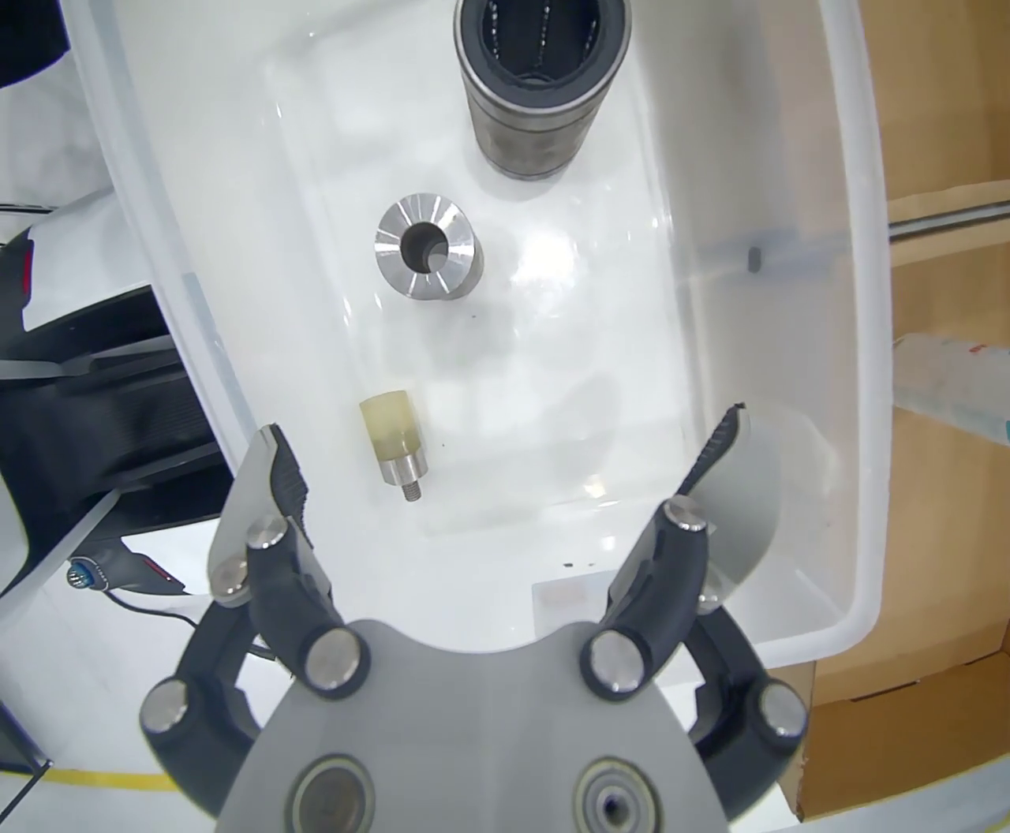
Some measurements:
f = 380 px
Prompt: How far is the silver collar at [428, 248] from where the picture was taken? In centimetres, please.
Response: The depth is 15.1 cm.

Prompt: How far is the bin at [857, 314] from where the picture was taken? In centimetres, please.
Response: The depth is 9.4 cm.

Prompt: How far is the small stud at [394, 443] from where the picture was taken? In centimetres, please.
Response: The depth is 20.3 cm.

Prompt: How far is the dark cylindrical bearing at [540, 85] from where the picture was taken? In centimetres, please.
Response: The depth is 10.9 cm.

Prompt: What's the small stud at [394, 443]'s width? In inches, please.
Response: Close to 1.0 in.

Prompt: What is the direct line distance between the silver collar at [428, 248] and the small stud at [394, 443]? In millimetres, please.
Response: Around 103 mm, point to point.

